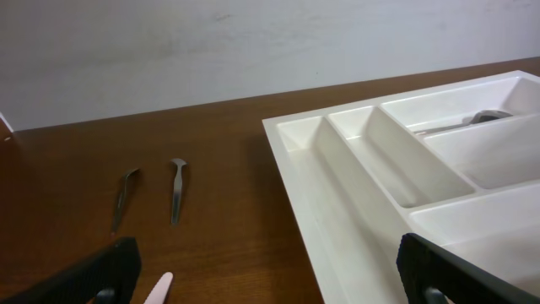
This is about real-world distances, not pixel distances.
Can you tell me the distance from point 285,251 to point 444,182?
186 millimetres

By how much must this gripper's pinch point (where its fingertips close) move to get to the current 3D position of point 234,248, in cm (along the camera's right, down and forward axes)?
(-3.8, 6.8, 19.4)

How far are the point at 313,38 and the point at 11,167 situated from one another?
1.977ft

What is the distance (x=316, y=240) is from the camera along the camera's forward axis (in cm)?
22.9

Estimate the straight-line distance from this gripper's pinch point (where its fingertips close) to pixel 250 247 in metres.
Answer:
0.206

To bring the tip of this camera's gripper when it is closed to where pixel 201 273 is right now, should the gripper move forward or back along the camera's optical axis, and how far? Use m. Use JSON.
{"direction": "forward", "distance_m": 0.176}

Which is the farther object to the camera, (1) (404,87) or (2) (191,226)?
(1) (404,87)

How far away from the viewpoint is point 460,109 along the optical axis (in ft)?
1.405

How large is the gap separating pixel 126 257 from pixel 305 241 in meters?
0.164

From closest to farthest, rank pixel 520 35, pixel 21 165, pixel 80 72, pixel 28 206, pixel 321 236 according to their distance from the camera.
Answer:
pixel 321 236
pixel 28 206
pixel 21 165
pixel 80 72
pixel 520 35

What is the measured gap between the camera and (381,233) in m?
0.274

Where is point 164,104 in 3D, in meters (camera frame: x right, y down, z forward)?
(-0.233, -0.105, 0.593)

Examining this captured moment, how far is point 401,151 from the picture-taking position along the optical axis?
362 millimetres

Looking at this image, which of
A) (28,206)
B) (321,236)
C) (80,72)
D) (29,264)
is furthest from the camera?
(80,72)

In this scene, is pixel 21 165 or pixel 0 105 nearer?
pixel 21 165

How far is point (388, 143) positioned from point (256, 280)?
260 mm

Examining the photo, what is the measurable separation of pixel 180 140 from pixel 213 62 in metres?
0.181

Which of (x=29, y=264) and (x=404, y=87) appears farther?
(x=404, y=87)

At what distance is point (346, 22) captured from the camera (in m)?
0.542

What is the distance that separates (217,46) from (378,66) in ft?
1.142

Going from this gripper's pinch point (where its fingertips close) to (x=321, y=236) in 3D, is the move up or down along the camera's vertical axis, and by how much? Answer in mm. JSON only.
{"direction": "down", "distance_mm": 37}

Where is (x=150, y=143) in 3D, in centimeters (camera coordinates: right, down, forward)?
(-21.6, -1.7, 48.9)

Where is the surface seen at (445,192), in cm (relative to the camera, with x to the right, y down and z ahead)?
(18.7, 4.2, 29.3)

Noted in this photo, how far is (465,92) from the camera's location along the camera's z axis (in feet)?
1.360

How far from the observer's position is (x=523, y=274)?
0.237 metres

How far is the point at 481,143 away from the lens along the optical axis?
0.344 meters

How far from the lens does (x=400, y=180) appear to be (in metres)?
0.354
